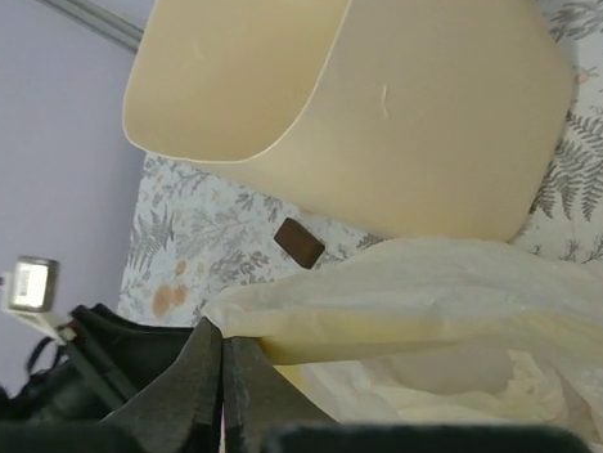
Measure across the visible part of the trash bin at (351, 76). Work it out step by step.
Actual span ~ 32.2 cm
Edges: (129, 83), (570, 93)
Span in pixels = sqrt((570 - 129)**2 + (93 - 83)**2) = 441 px
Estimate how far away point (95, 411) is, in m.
0.41
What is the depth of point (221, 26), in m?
0.43
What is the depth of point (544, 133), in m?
0.40
